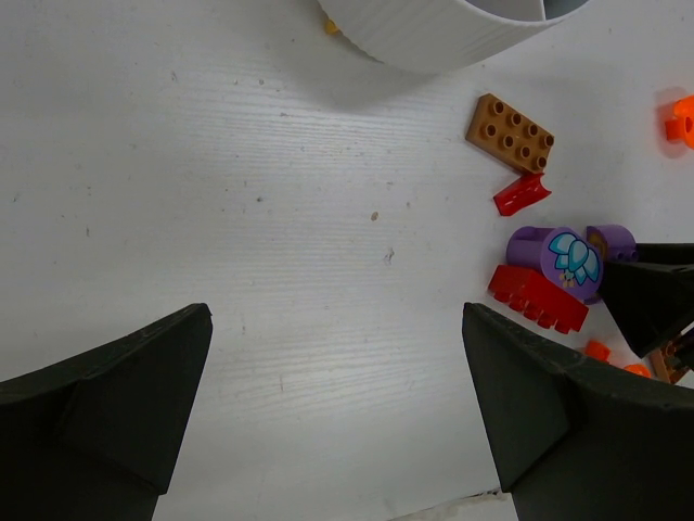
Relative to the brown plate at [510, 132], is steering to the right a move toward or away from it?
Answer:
toward
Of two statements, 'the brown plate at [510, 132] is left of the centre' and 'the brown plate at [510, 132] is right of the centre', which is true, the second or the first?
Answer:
the second
